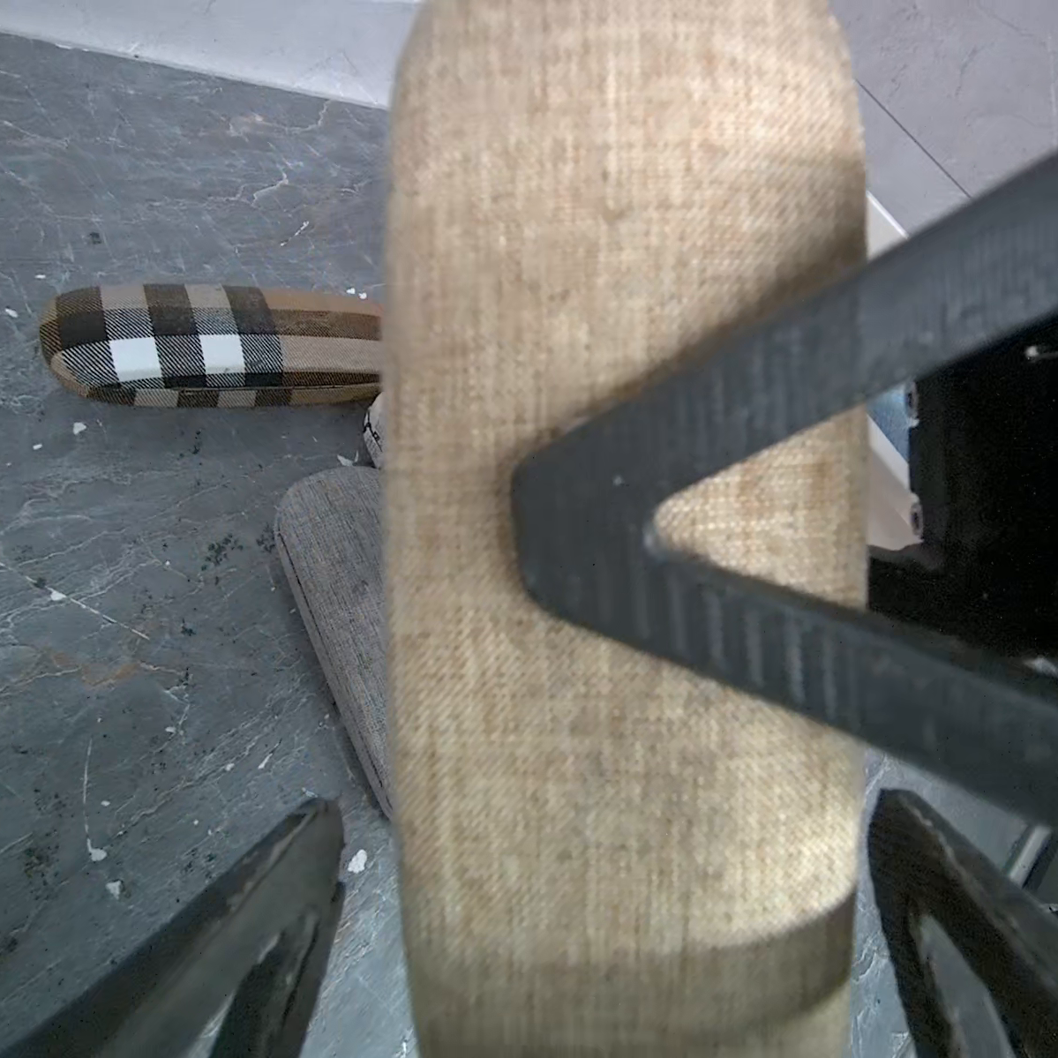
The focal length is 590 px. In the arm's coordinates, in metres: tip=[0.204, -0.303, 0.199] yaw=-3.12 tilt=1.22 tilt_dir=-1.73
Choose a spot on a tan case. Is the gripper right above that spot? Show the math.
Tan case: pixel (612, 777)
Spot straight below the gripper: (610, 841)
Error right in the image ≈ -0.015 m
Error up in the image ≈ -0.001 m
Image right, in the arm's axes = (cos(yaw), sin(yaw)) = (cos(-3.12), sin(-3.12)) = (-1.000, -0.022)
Image up, in the arm's axes = (-sin(yaw), cos(yaw)) = (0.022, -1.000)
Move = error right × image right + error up × image up = -0.015 × (-1.000, -0.022) + (-0.001) × (0.022, -1.000) = (0.015, 0.001) m
Goal = tip + move = (0.204, -0.303) + (0.015, 0.001) = (0.219, -0.302) m
Distance to move = √(0.015² + 0.001²) = 0.015 m
Lined up (within 0.02 m)? 0.015 < 0.02, so yes
